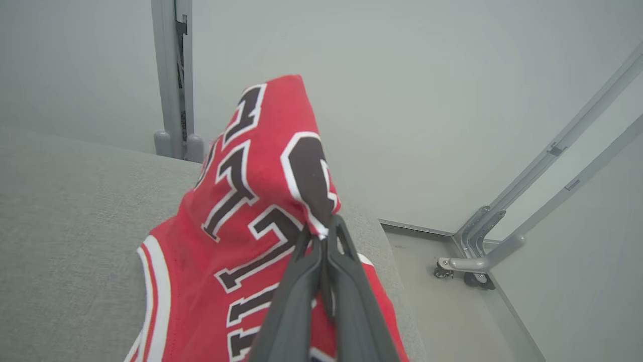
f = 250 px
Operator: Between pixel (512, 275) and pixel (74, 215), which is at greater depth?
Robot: Pixel (512, 275).
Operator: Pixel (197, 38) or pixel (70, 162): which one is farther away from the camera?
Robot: Pixel (197, 38).
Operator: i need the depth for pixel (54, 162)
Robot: ~29.3cm.
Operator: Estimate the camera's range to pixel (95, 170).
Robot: ~30.4cm.
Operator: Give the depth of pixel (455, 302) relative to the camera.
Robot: ~76.1cm.
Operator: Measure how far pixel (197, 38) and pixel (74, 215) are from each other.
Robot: ~43.3cm.
